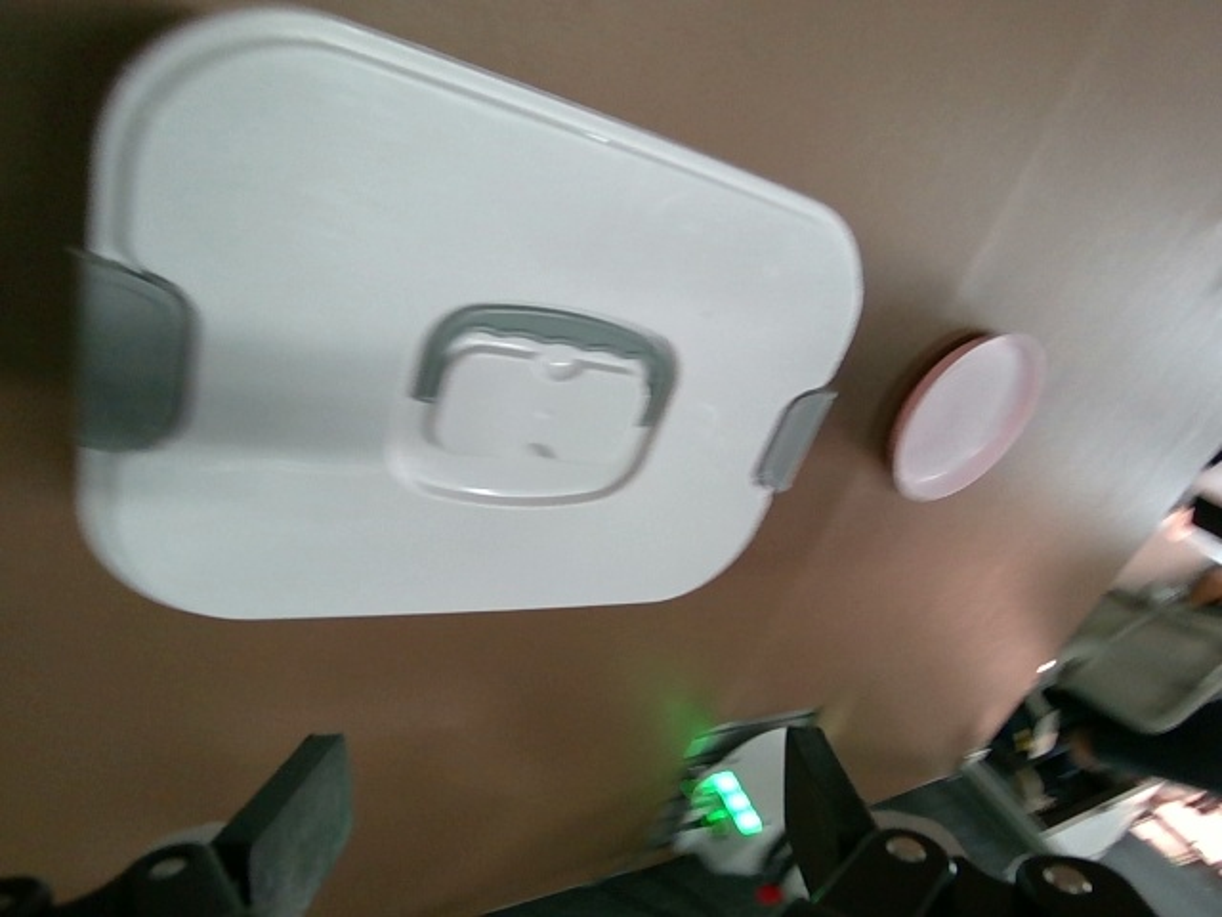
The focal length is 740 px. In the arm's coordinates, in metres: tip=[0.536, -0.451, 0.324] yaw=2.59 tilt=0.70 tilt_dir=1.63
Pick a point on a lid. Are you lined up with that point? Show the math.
Lid: at (459, 344)
Going straight down, the gripper lands at: (391, 382)
Gap right in the picture ~ 0.030 m
Gap up in the picture ~ 0.009 m
Picture right, in the arm's axes = (cos(yaw), sin(yaw)) = (cos(2.59), sin(2.59)) = (-0.852, 0.524)
Picture up, in the arm's axes = (-sin(yaw), cos(yaw)) = (-0.524, -0.852)
Move = gap right * picture right + gap up * picture up = 0.030 * (-0.852, 0.524) + 0.009 * (-0.524, -0.852) = (-0.030, 0.008) m
Target = tip + move = (0.536, -0.451) + (-0.030, 0.008) = (0.506, -0.443) m
Distance to move = sqrt((-0.030)**2 + 0.008**2) = 0.031 m
Lined up (within 0.02 m)? 0.031 >= 0.02, so no
